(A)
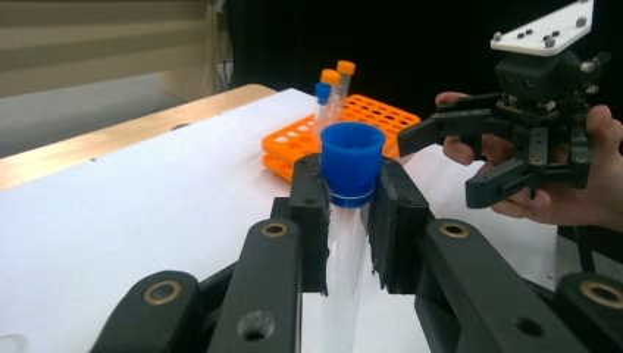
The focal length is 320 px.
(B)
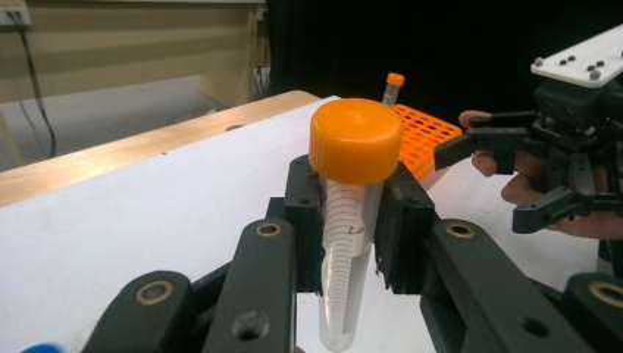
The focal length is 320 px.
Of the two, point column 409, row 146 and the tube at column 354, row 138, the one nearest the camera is the tube at column 354, row 138.
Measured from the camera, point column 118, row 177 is thirty-eight centimetres away.
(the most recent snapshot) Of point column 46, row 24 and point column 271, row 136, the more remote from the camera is point column 46, row 24.
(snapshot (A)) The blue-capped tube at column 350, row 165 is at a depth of nine centimetres.
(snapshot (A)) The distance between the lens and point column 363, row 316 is twenty-six centimetres.
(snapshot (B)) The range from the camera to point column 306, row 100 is seventy centimetres.
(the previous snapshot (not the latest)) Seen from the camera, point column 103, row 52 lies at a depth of one hundred thirty-seven centimetres.
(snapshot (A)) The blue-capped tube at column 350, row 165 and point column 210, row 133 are forty-two centimetres apart.
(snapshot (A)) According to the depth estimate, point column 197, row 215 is thirty-three centimetres from the camera.
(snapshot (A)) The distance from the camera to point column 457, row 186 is forty-four centimetres.
